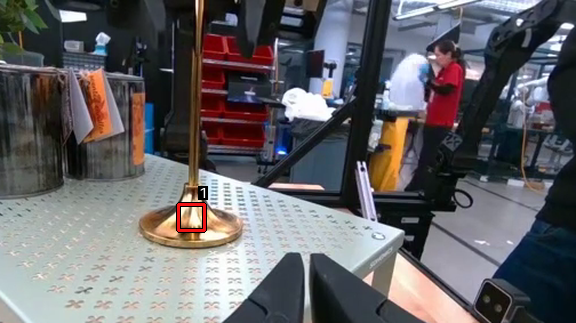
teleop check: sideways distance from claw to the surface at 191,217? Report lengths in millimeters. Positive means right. -62
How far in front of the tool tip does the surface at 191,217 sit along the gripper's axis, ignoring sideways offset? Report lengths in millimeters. 119
